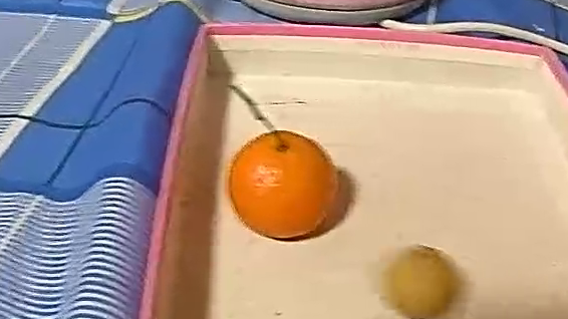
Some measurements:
required jaw opening for the tangerine @ [279, 178]:
1.6 inches
required jaw opening for the small tan fruit @ [418, 282]:
1.0 inches
3D dist the small tan fruit @ [418, 282] to the tangerine @ [279, 178]:
2.4 inches
camera depth of the small tan fruit @ [418, 282]:
8.1 inches
